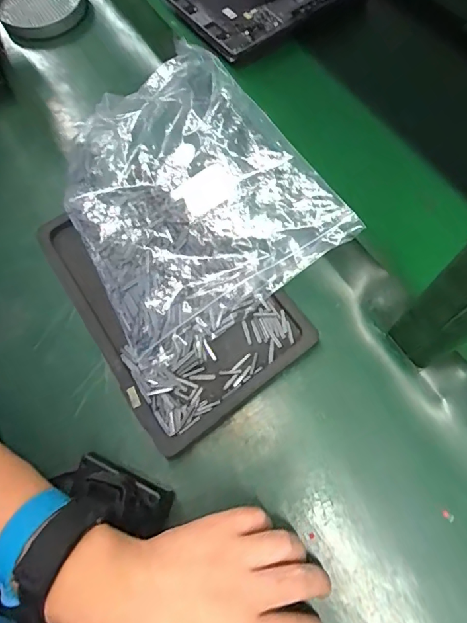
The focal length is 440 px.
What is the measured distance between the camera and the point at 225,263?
39.2 centimetres

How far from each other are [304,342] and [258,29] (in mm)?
400

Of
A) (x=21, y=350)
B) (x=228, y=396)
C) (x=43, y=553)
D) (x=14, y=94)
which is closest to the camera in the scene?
(x=43, y=553)

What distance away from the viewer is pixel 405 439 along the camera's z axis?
0.367m

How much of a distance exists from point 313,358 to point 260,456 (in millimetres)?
89

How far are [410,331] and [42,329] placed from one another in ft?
1.051

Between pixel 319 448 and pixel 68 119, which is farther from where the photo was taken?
pixel 68 119

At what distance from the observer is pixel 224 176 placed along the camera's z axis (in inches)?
16.54

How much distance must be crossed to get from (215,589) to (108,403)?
16.5 centimetres

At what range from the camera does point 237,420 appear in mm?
387

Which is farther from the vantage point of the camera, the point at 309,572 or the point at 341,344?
the point at 341,344

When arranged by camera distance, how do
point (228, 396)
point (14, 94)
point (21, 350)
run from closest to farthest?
point (228, 396)
point (21, 350)
point (14, 94)

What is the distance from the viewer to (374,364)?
0.384 meters

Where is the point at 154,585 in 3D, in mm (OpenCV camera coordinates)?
(-44, 156, 296)

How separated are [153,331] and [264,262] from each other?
112mm

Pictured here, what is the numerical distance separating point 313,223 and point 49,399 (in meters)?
0.268

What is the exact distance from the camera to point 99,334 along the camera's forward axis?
40.7cm

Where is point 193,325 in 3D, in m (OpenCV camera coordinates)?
(-0.033, 0.008, 0.394)

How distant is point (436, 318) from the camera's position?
29.3 centimetres

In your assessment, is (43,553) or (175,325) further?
(175,325)

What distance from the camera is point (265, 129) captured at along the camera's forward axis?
0.415 metres

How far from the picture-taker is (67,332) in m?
0.418

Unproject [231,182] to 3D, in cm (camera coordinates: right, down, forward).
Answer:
(-0.1, -12.8, 41.6)
